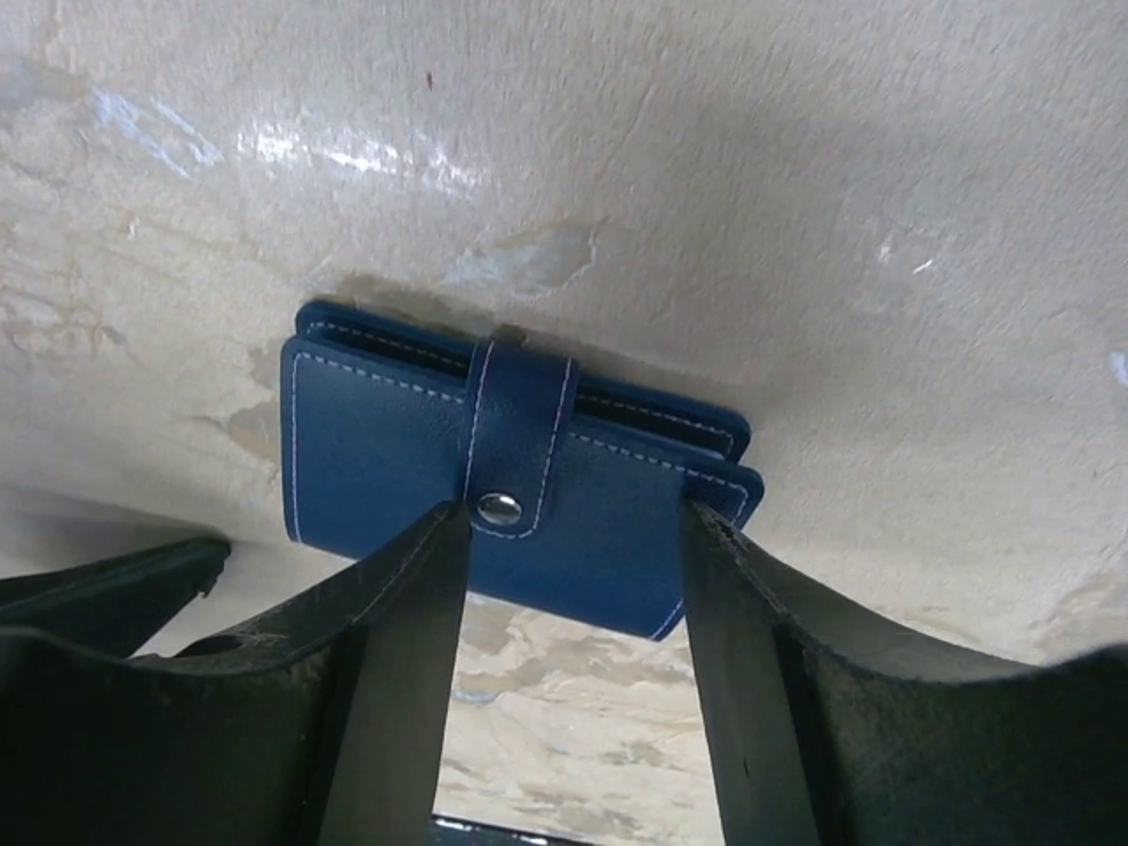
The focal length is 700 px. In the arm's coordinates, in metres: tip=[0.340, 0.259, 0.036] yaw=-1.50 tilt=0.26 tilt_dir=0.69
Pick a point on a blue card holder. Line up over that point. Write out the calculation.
Blue card holder: pixel (573, 466)
Going straight down, the gripper lands at: (574, 502)
Gap right in the picture ≈ 0.000 m
Gap up in the picture ≈ 0.011 m
Picture right, in the arm's axes = (cos(yaw), sin(yaw)) = (cos(-1.50), sin(-1.50)) = (0.071, -0.997)
Picture up, in the arm's axes = (-sin(yaw), cos(yaw)) = (0.997, 0.071)
Move = gap right × picture right + gap up × picture up = 0.000 × (0.071, -0.997) + 0.011 × (0.997, 0.071) = (0.011, 0.001) m
New position = tip + move = (0.340, 0.259) + (0.011, 0.001) = (0.351, 0.260) m
Distance to move = √(0.011² + 0.001²) = 0.011 m
Lined up to begin with (within 0.02 m)? 0.011 < 0.02, so yes
